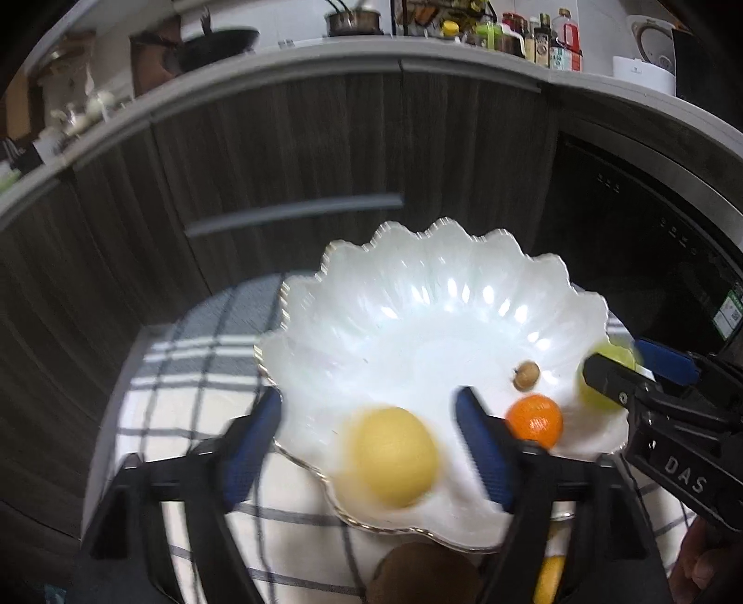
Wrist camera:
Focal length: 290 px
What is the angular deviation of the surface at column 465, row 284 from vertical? 45 deg
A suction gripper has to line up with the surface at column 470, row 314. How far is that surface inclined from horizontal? 23 deg
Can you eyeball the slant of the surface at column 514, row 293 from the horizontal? 49 deg
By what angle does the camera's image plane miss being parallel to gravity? 42 deg
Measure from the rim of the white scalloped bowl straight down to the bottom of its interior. 0.06 m
